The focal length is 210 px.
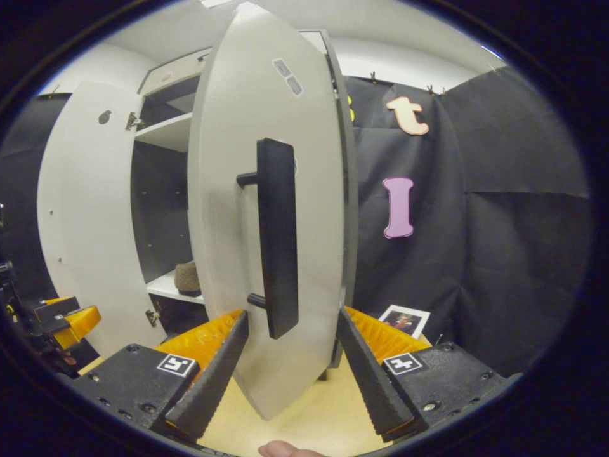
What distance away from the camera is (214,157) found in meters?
0.122

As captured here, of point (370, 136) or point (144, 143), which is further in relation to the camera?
point (370, 136)

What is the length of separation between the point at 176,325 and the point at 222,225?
0.623m

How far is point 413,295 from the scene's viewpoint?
2.587 ft

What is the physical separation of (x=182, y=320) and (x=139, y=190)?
495mm

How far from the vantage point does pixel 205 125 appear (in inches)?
4.38

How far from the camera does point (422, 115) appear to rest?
2.113 feet

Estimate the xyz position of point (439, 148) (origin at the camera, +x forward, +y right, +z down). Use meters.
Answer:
(0.660, 0.580, -0.386)

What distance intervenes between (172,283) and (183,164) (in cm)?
47.6

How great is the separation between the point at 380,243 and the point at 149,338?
35.18 inches

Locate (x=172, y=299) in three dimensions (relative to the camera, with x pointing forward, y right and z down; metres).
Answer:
(0.512, -0.417, 0.256)

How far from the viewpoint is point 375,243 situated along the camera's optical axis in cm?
79.2

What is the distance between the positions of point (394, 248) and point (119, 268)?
0.920 meters

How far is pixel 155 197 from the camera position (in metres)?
0.483

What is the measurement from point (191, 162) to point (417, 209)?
815 millimetres

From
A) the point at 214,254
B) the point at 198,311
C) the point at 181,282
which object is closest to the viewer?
the point at 214,254

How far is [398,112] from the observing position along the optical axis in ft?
2.201

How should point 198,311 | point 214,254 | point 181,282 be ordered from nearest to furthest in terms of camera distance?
point 214,254
point 181,282
point 198,311

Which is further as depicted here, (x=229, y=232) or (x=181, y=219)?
(x=181, y=219)

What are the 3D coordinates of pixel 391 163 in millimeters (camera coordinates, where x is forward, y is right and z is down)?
(727, 353, -294)

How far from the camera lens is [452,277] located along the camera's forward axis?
743 mm

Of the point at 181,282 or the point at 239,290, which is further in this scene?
the point at 181,282

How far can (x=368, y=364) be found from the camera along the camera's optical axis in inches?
2.93
